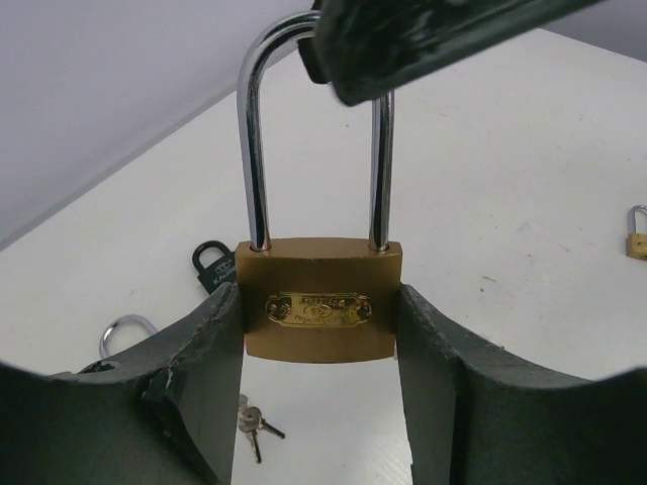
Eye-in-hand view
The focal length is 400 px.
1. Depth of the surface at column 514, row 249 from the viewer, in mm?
439 millimeters
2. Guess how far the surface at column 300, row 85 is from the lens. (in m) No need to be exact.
0.62 meters
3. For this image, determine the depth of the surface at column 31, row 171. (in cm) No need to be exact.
49 centimeters
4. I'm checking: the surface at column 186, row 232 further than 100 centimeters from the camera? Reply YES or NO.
NO
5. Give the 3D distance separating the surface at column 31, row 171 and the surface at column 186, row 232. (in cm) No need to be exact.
21 centimeters
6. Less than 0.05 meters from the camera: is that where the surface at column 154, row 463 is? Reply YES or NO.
NO
